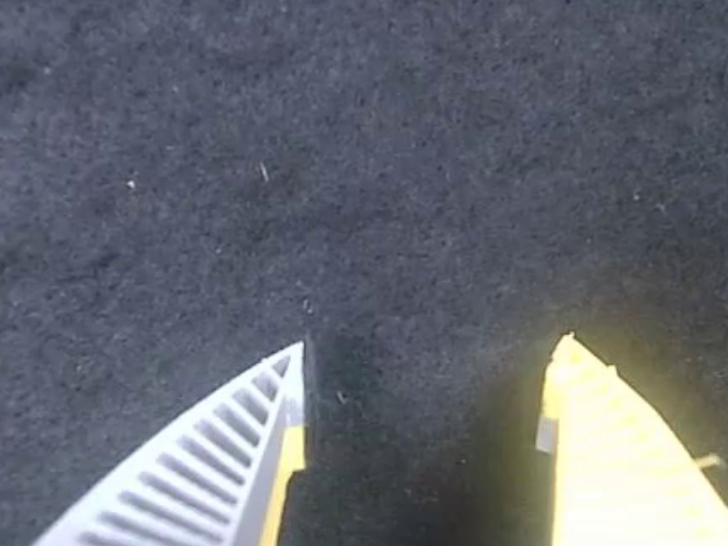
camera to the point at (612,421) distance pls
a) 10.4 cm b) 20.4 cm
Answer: a
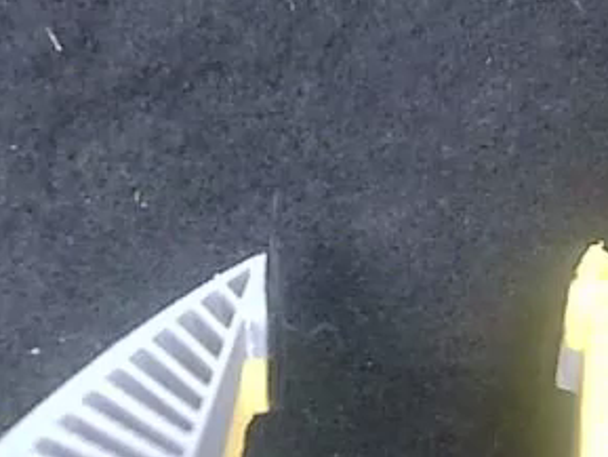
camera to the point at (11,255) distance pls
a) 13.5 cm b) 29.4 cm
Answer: a
